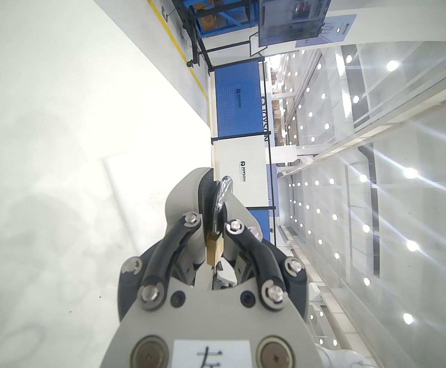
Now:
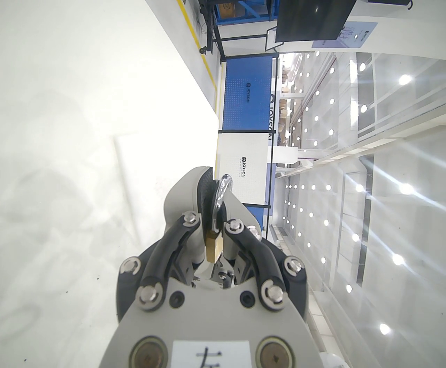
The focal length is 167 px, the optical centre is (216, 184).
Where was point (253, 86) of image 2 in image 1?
[243, 91]
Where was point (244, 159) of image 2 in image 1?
[242, 163]
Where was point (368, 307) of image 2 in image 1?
[388, 298]
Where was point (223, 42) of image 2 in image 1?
[208, 53]
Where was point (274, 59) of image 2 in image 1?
[260, 63]
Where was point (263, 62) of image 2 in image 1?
[250, 67]
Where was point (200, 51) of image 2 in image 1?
[188, 65]
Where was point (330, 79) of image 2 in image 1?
[319, 74]
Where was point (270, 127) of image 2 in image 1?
[265, 129]
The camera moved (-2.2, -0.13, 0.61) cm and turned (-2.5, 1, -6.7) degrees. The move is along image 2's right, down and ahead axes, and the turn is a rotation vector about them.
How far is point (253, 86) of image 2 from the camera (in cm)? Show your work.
Same point in image 1: (243, 91)
Lens distortion: small
Without the rotation = (243, 91) rotated by (2.5, -1, 6.7) degrees = (252, 85)
Shift in x = 252 - 253 = -1 px, too small to triangulate
Depth ≈ 313.8 cm
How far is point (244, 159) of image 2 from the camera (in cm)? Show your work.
Same point in image 1: (242, 163)
Lens distortion: small
Without the rotation = (242, 163) rotated by (2.5, -1, 6.7) degrees = (242, 159)
Shift in x = 242 - 244 = -2 px, too small to triangulate
Depth ≈ 325.0 cm
